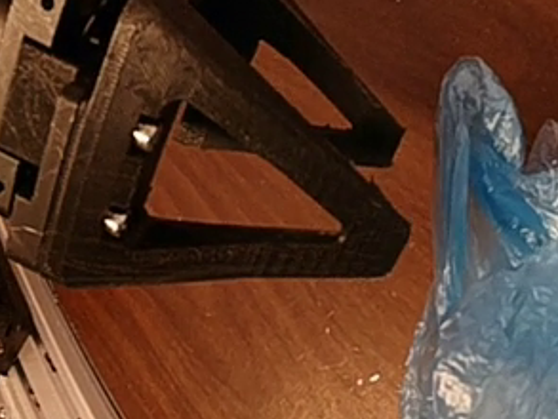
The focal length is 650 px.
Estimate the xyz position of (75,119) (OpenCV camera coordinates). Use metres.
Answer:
(-0.042, -0.018, 0.127)

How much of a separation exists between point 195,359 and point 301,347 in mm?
68

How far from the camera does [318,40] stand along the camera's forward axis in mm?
206

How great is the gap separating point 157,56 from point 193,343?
0.233 m

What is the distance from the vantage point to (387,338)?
263mm

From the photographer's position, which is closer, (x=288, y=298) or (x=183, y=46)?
(x=183, y=46)

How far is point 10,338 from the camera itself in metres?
0.426

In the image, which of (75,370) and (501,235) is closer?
(501,235)

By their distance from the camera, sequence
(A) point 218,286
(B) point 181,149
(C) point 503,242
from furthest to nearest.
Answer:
(B) point 181,149, (A) point 218,286, (C) point 503,242

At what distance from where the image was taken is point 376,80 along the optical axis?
305 mm

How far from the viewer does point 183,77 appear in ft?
0.401

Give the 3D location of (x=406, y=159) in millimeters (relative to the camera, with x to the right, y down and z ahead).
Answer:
(56, -22, 282)

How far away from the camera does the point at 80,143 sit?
0.128 meters

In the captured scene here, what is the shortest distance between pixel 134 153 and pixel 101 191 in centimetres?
1.1

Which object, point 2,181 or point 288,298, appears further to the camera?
point 288,298

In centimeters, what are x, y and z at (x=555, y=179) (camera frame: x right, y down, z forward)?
(7.5, -0.8, 16.5)

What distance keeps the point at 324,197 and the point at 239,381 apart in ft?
0.619

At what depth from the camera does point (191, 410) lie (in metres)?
0.319

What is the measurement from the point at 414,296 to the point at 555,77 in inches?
4.31

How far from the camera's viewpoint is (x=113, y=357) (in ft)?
1.204

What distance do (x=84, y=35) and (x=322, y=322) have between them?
0.601 feet

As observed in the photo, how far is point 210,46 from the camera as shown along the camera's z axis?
123mm

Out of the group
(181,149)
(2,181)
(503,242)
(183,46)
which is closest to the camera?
(183,46)
